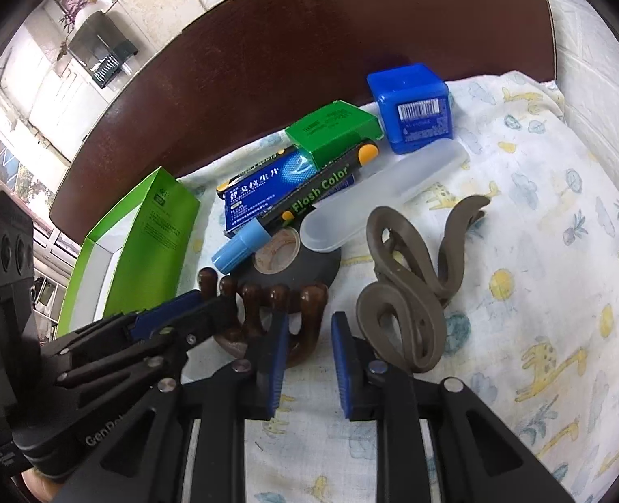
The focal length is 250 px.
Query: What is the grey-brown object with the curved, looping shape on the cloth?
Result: It looks like a looped hair claw clip.
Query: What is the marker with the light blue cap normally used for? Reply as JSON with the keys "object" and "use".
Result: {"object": "marker", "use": "writing or drawing"}
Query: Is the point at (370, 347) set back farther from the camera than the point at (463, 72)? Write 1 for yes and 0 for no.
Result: 0
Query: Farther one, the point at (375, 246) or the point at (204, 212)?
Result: In this photo, of the point at (375, 246) and the point at (204, 212), the more distant one is the point at (204, 212).
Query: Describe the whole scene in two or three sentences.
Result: A black gripper reaches over a white cloth printed with giraffes, plants and other pale shapes. On the cloth are a marker, small boxes, a blue container, a translucent plastic case, a roll of dark tape and two hair clips, with an open green box to the left. A dark brown curved panel stands behind them.
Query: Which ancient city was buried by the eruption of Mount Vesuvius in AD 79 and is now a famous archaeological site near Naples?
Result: Pompeii
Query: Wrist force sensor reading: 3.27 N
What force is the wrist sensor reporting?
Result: The wrist sensor is reporting a force of 3.27 N.
